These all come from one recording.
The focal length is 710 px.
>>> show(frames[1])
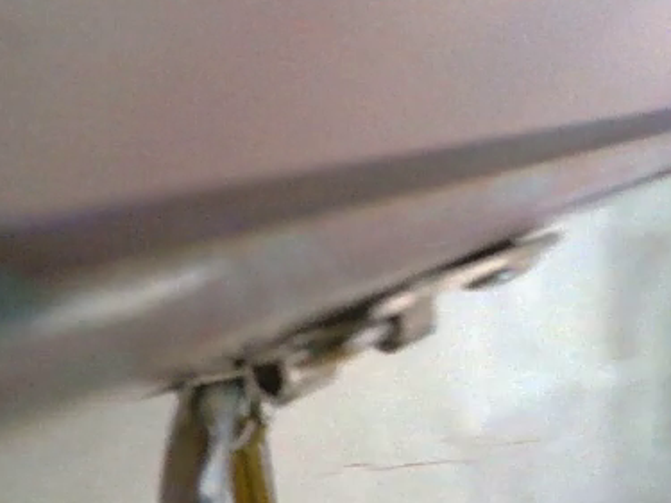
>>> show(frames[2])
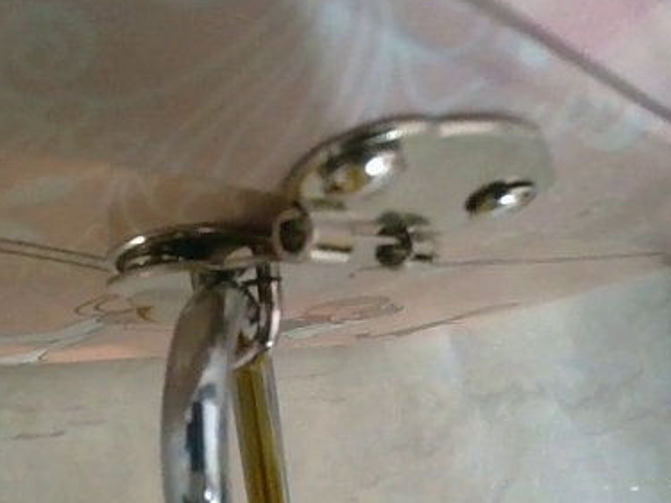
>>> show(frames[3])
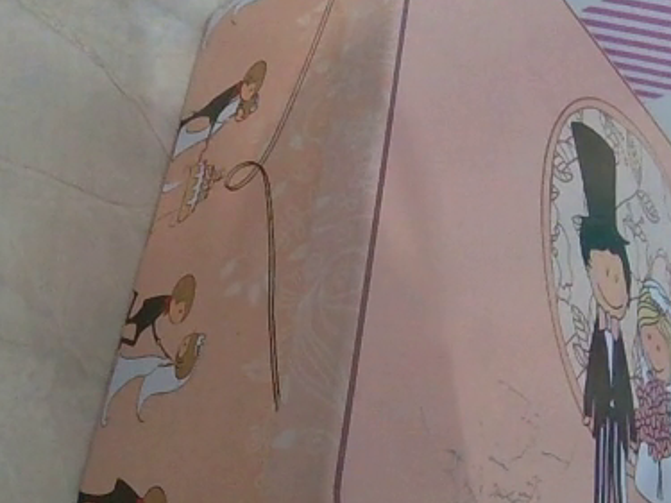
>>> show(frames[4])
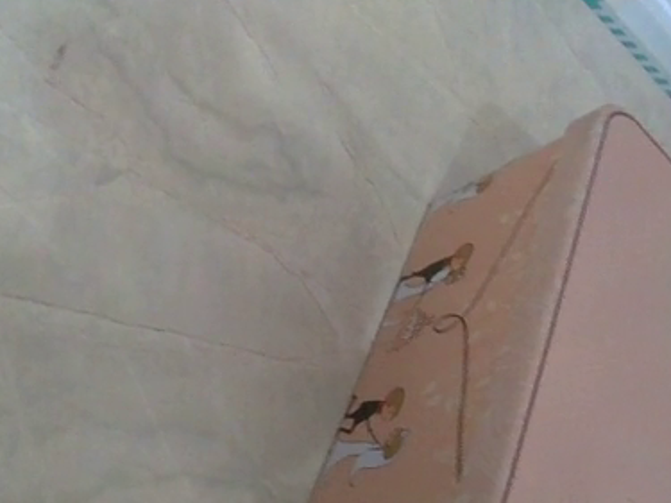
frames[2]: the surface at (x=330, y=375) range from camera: 16.7 cm
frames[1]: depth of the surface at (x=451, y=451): 21.7 cm
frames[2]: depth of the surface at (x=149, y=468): 12.4 cm
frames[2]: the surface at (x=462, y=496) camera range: 19.6 cm
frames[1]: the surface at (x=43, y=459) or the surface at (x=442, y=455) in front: the surface at (x=43, y=459)
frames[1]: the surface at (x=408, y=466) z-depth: 20.0 cm
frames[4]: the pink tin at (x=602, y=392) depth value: 20.3 cm
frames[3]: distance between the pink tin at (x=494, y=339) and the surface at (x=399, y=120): 5.0 cm
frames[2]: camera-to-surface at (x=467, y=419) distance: 20.8 cm
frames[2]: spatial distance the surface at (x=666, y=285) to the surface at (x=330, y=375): 27.5 cm
